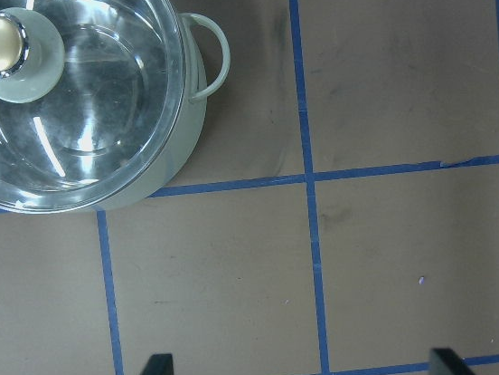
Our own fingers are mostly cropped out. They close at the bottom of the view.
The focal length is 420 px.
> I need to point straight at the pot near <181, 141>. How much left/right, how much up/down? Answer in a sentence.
Go 9.2 centimeters left and 9.5 centimeters up.
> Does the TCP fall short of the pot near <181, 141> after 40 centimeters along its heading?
no
